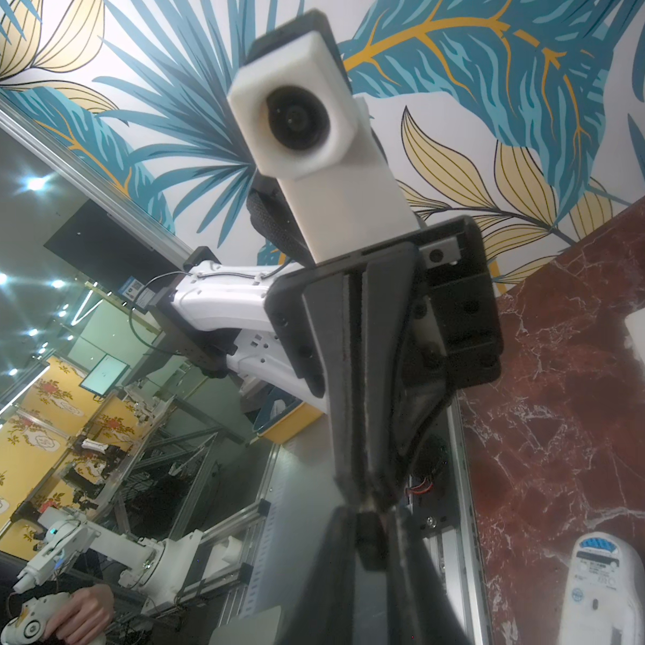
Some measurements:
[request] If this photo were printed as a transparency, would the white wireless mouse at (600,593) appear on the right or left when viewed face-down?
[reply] left
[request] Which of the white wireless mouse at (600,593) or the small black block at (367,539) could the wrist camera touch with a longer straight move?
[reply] the white wireless mouse
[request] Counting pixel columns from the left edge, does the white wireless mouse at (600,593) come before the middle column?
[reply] no
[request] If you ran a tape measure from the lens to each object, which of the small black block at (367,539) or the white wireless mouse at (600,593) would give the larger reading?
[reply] the white wireless mouse
